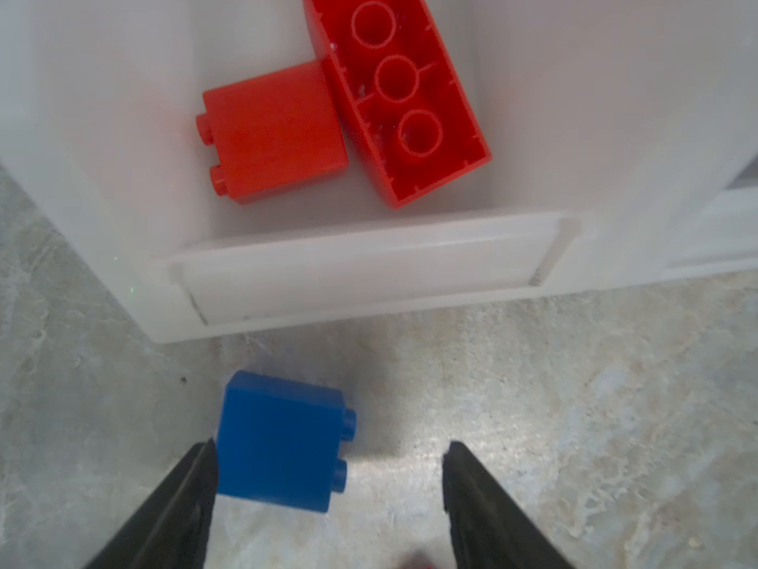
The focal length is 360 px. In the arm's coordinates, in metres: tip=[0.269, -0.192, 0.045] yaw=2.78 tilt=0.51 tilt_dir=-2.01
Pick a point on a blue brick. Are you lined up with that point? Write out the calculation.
Blue brick: at (282, 446)
Going straight down, the gripper lands at: (329, 427)
Gap right in the image ≈ -0.014 m
Gap up in the image ≈ -0.004 m
Image right, in the arm's axes = (cos(yaw), sin(yaw)) = (cos(2.78), sin(2.78)) = (-0.935, 0.354)
Image up, in the arm's axes = (-sin(yaw), cos(yaw)) = (-0.354, -0.935)
Move = gap right * image right + gap up * image up = -0.014 * (-0.935, 0.354) + (-0.004) * (-0.354, -0.935) = (0.015, -0.001) m
Target = tip + move = (0.269, -0.192) + (0.015, -0.001) = (0.284, -0.193) m
Length of the move = sqrt(0.015^2 + (-0.001)^2) = 0.015 m
Lined up (within 0.02 m)? 0.015 < 0.02, so yes
